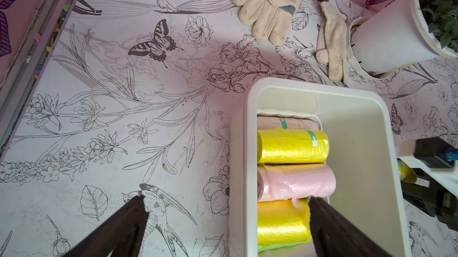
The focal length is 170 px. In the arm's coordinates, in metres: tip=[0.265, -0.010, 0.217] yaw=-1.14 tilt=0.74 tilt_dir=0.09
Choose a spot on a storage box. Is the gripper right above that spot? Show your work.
Storage box: at (350, 112)
Spot straight below the gripper: (193, 169)
Gap right in the picture ≈ 0.229 m
Gap up in the picture ≈ 0.083 m
Picture right, in the arm's axes = (cos(yaw), sin(yaw)) = (cos(-1.14), sin(-1.14)) = (0.418, -0.909)
Picture up, in the arm's axes = (-sin(yaw), cos(yaw)) = (0.909, 0.418)
Move = gap right × picture right + gap up × picture up = 0.229 × (0.418, -0.909) + 0.083 × (0.909, 0.418) = (0.171, -0.173) m
Goal = tip + move = (0.265, -0.010) + (0.171, -0.173) = (0.436, -0.183) m
Length of the move = √(0.171² + (-0.173)²) = 0.243 m
Lined up (within 0.02 m)? 0.243 ≥ 0.02, so no
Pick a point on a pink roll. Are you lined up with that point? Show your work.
Pink roll: at (284, 182)
Spot straight below the gripper: (193, 169)
Gap right in the picture ≈ 0.113 m
Gap up in the picture ≈ -0.010 m
Picture right, in the arm's axes = (cos(yaw), sin(yaw)) = (cos(-1.14), sin(-1.14)) = (0.418, -0.909)
Picture up, in the arm's axes = (-sin(yaw), cos(yaw)) = (0.909, 0.418)
Move = gap right × picture right + gap up × picture up = 0.113 × (0.418, -0.909) + (-0.010) × (0.909, 0.418) = (0.038, -0.107) m
Goal = tip + move = (0.265, -0.010) + (0.038, -0.107) = (0.303, -0.117) m
Length of the move = √(0.038² + (-0.107)²) = 0.114 m
Lined up (within 0.02 m)? 0.114 ≥ 0.02, so no
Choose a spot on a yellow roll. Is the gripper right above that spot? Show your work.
Yellow roll: at (286, 146)
Spot straight below the gripper: (193, 169)
Gap right in the picture ≈ 0.124 m
Gap up in the picture ≈ 0.034 m
Picture right, in the arm's axes = (cos(yaw), sin(yaw)) = (cos(-1.14), sin(-1.14)) = (0.418, -0.909)
Picture up, in the arm's axes = (-sin(yaw), cos(yaw)) = (0.909, 0.418)
Move = gap right × picture right + gap up × picture up = 0.124 × (0.418, -0.909) + 0.034 × (0.909, 0.418) = (0.083, -0.099) m
Goal = tip + move = (0.265, -0.010) + (0.083, -0.099) = (0.348, -0.109) m
Length of the move = √(0.083² + (-0.099)²) = 0.129 m
Lined up (within 0.02 m)? 0.129 ≥ 0.02, so no
